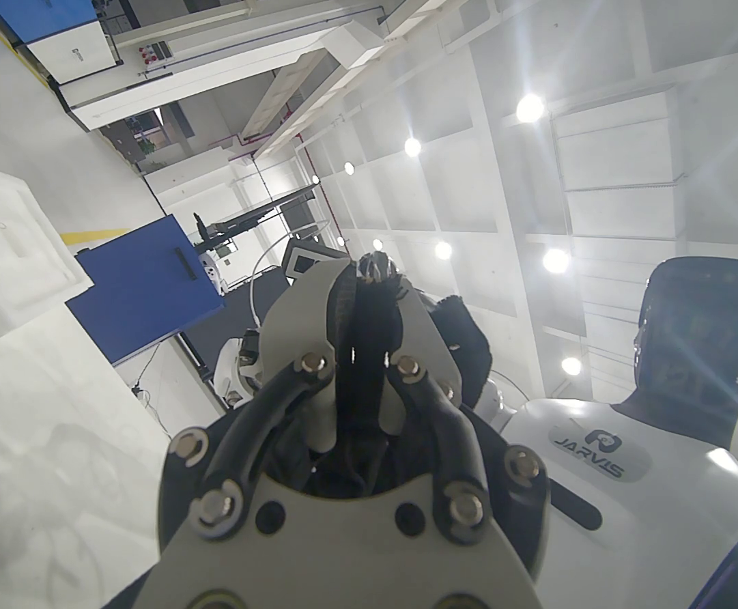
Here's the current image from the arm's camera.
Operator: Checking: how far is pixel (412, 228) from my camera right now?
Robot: Approx. 5.457 metres.
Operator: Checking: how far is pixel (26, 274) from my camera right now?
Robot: Approx. 0.354 metres.
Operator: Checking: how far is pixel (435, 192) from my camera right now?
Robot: Approx. 4.658 metres.
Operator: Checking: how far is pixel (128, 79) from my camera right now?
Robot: Approx. 3.537 metres.
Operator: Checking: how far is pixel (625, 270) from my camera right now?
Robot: Approx. 3.222 metres.
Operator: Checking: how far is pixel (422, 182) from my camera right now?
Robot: Approx. 4.771 metres.
